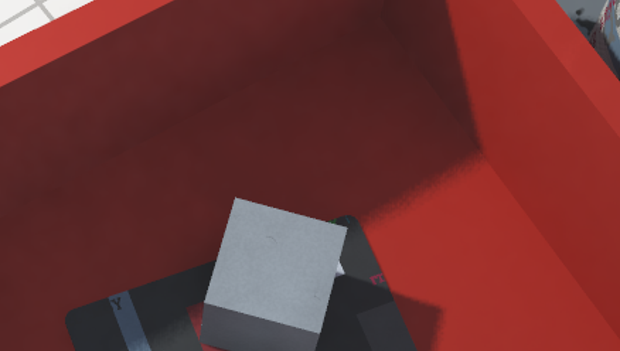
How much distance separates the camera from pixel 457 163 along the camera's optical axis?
487 millimetres

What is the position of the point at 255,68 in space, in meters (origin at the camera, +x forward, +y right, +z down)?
(0.483, -0.016, -0.031)

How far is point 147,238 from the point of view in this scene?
468mm

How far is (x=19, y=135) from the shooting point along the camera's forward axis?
43.0 cm

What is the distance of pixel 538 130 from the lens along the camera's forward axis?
450 millimetres

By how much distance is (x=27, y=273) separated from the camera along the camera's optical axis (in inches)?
18.10

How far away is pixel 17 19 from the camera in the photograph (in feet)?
1.628

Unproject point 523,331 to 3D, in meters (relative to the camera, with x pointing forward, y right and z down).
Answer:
(0.467, 0.059, 0.043)

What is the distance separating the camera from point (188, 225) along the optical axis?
0.470 meters

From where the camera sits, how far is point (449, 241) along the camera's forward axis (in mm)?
476

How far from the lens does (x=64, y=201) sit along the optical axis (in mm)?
470
